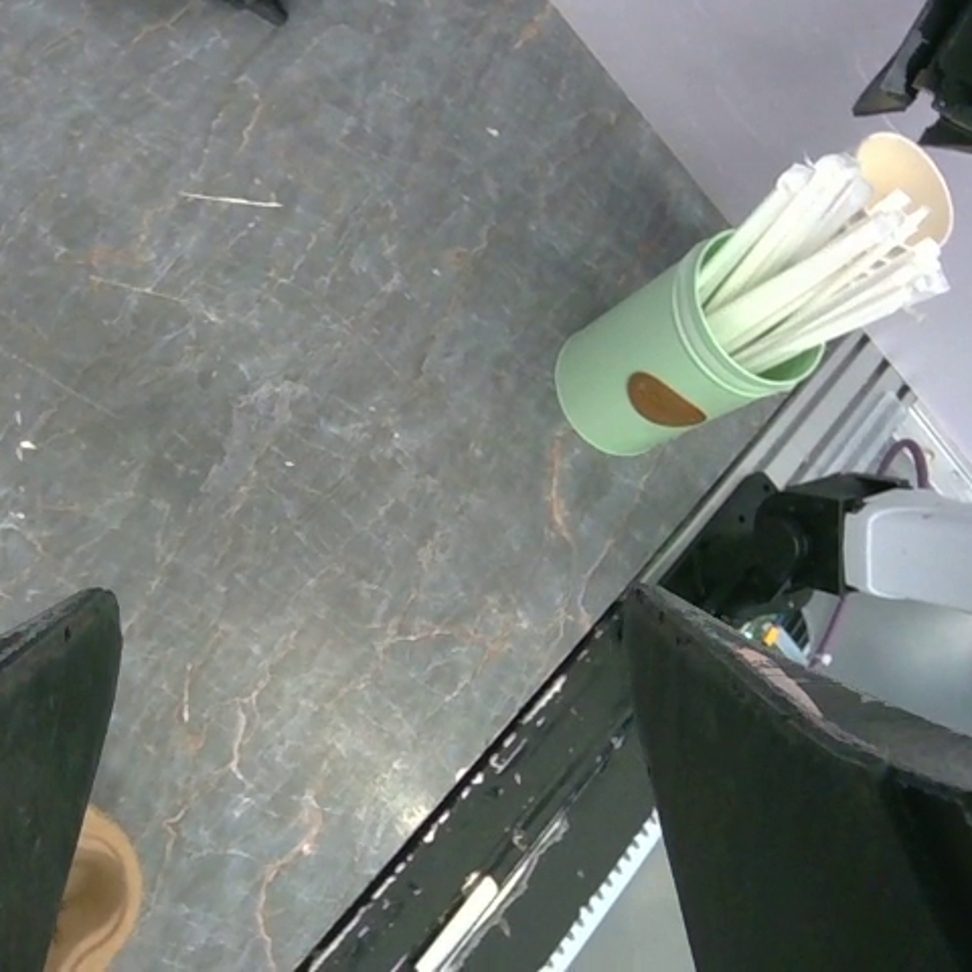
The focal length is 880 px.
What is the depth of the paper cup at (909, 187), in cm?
56.8
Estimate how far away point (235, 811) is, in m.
0.51
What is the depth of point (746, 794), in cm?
9.9
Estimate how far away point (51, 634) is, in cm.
11.7
